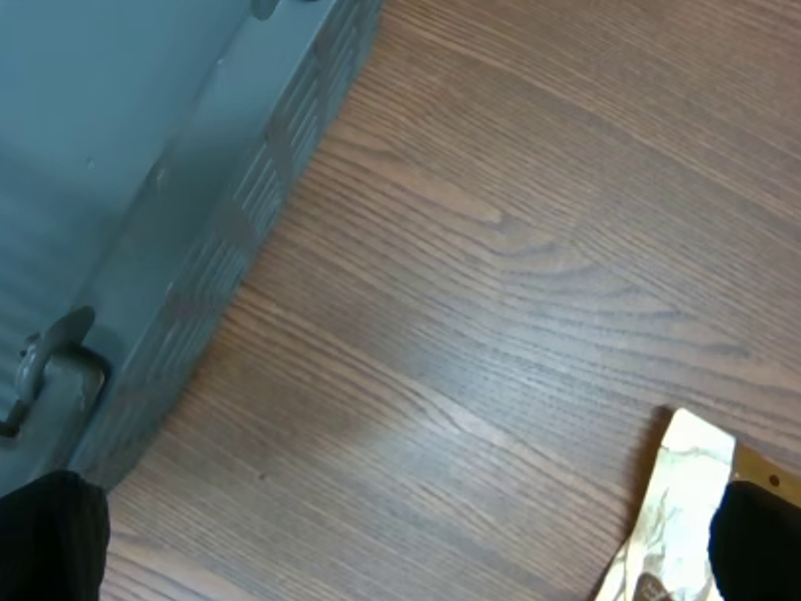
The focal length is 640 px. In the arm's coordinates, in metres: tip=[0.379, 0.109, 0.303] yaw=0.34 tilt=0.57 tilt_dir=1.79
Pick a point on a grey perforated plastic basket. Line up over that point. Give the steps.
Grey perforated plastic basket: pixel (58, 87)
Going straight down, the gripper lands at: (362, 389)
Offset right in the image ≈ -0.192 m
Offset up in the image ≈ 0.183 m
Image right, in the arm's axes = (cos(yaw), sin(yaw)) = (cos(0.34), sin(0.34)) = (0.943, 0.333)
Image up, in the arm's axes = (-sin(yaw), cos(yaw)) = (-0.333, 0.943)
Move = offset right * image right + offset up * image up = -0.192 * (0.943, 0.333) + 0.183 * (-0.333, 0.943) = (-0.242, 0.109) m
New position = tip + move = (0.379, 0.109) + (-0.242, 0.109) = (0.137, 0.218) m
Length of the move = sqrt((-0.242)^2 + 0.109^2) = 0.265 m
Lined up before the move (within 0.02 m)? 0.265 >= 0.02, so no
